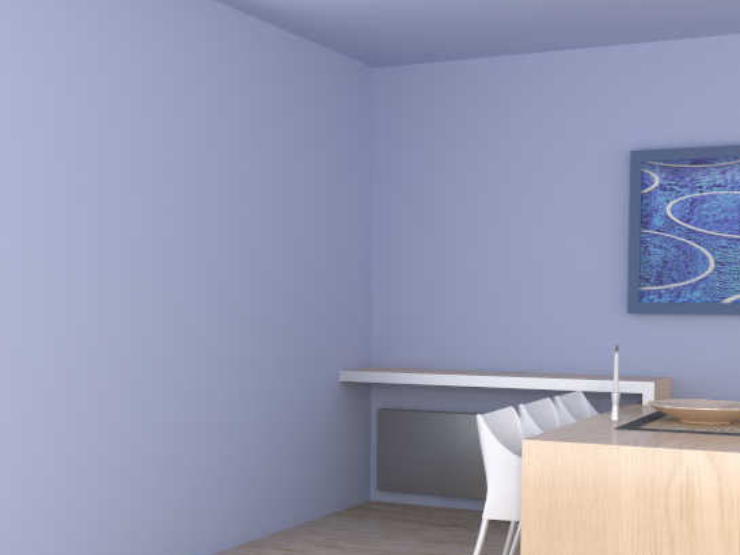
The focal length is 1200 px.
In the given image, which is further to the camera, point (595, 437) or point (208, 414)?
point (208, 414)

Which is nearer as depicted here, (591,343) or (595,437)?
(595,437)

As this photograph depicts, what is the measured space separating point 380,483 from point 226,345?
1.90 metres

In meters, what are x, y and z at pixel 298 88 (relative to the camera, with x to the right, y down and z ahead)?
(-0.40, -1.03, 6.65)

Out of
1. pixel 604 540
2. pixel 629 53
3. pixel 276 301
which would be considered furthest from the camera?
pixel 629 53

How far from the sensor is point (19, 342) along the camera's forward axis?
179 inches

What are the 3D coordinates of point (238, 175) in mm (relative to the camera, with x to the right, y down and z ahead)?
(-663, -510, 6064)

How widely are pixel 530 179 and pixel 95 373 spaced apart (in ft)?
10.3

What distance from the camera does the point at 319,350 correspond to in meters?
6.88

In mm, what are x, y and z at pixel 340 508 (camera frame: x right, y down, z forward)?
(-178, 1378, 7120)

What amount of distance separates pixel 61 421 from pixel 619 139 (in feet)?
12.0

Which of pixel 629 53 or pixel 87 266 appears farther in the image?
pixel 629 53

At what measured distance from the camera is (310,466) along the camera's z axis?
267 inches

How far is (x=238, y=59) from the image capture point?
6071mm

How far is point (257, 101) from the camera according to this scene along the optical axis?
20.5 feet

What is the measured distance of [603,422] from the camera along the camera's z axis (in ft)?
17.7

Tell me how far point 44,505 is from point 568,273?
352cm

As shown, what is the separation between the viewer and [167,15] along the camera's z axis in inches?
217

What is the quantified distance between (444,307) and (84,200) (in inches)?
116

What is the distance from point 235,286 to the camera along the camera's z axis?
19.8ft

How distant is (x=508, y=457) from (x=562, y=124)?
2767 mm

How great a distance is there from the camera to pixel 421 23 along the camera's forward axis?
6.39 meters

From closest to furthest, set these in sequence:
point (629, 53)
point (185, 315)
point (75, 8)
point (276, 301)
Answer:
point (75, 8) < point (185, 315) < point (276, 301) < point (629, 53)
